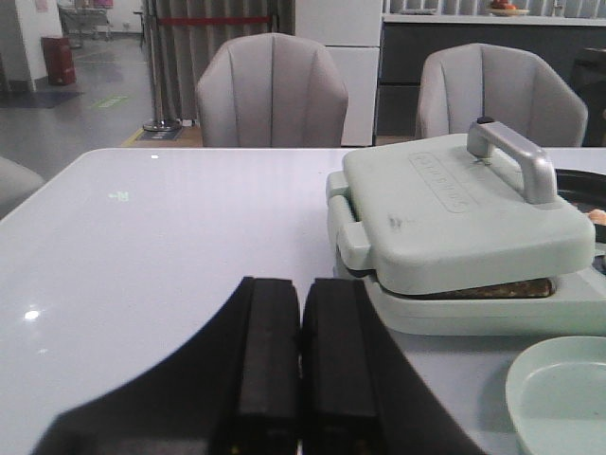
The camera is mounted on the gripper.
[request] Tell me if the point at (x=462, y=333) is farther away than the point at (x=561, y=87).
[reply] nope
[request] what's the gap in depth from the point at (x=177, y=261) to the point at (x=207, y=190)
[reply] 0.195 metres
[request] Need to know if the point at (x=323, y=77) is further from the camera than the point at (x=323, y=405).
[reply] yep
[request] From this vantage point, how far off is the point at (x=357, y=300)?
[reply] 0.104 metres
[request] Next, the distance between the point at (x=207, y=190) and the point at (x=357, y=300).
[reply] 0.632 metres
